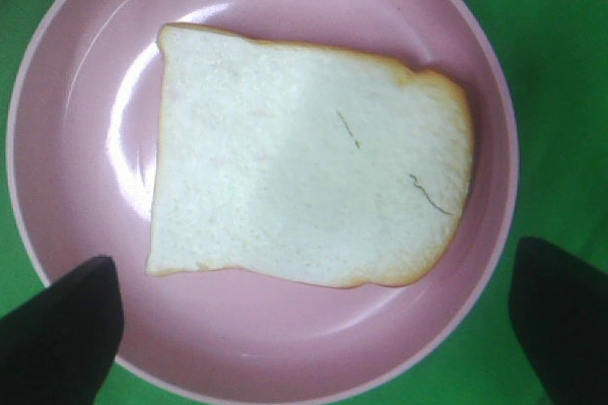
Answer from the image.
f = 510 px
How much more forward travel do the fingers need to be level with the plate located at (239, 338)?
(a) 4 inches
(b) 7 inches
(c) 5 inches
a
How much more forward travel do the fingers need to be level with the bread slice?
(a) 8 inches
(b) 2 inches
(c) 17 inches
(d) 4 inches
d
In which direction and by how much should the end effector translate sideways to align with the plate?
(a) left 1 inch
(b) right 1 inch
a
In the camera's picture, would you move the gripper up or down to point at the plate?
(a) down
(b) up
a
